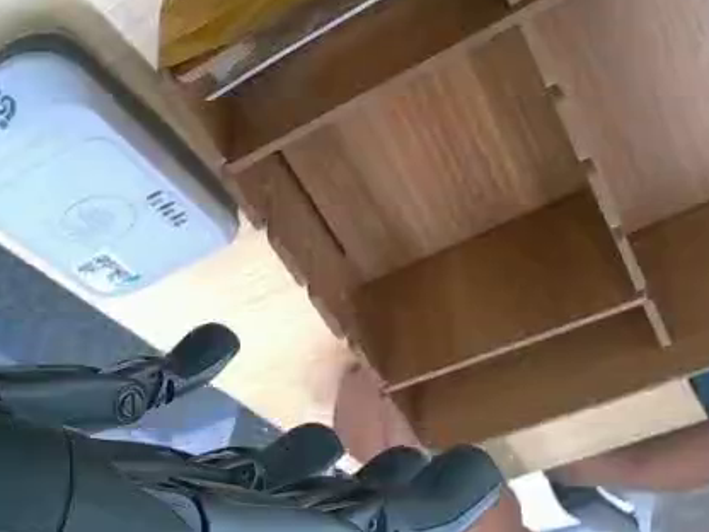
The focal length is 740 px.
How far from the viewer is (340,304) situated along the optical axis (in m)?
0.28

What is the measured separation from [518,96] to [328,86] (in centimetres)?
8.2

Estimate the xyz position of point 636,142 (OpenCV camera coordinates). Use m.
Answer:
(0.105, -0.046, 0.281)

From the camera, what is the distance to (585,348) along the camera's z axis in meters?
0.28

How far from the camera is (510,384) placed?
29.0 cm

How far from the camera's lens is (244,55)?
220 millimetres

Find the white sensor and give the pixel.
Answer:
(63, 169)

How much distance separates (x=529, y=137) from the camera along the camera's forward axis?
0.931 ft

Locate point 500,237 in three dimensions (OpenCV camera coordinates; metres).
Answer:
(0.058, -0.011, 0.302)

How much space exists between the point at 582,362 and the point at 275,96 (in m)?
0.15

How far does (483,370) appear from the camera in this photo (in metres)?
0.30

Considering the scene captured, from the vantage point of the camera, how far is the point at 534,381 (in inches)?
11.29

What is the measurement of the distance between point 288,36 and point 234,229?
145 millimetres

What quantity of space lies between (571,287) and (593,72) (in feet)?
0.25

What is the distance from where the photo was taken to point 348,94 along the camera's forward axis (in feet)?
0.73
